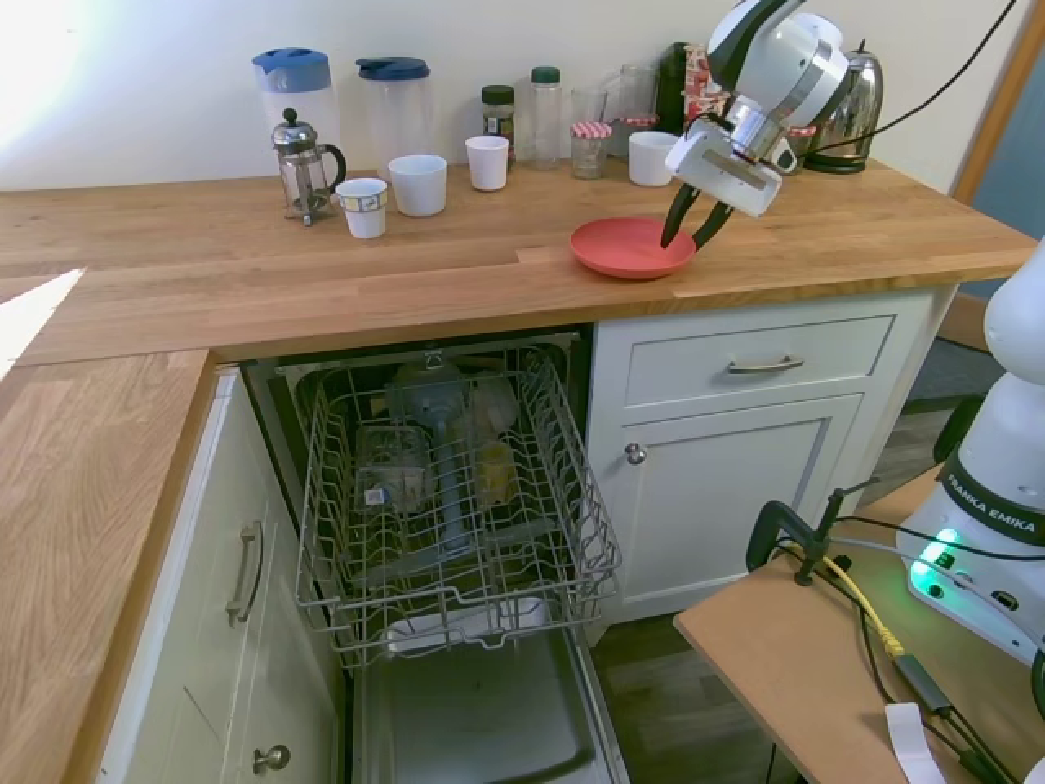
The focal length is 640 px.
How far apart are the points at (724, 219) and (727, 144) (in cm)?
12.2
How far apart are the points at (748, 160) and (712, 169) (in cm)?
5.1
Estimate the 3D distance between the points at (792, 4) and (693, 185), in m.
0.269
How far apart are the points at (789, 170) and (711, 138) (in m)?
0.150
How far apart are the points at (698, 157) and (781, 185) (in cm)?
16.2
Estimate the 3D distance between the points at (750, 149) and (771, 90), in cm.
11.3
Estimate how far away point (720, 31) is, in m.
0.777
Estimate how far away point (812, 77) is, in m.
0.767
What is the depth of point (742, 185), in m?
0.951
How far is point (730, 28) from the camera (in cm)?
76.2
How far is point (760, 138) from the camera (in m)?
0.885
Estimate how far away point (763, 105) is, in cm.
81.4
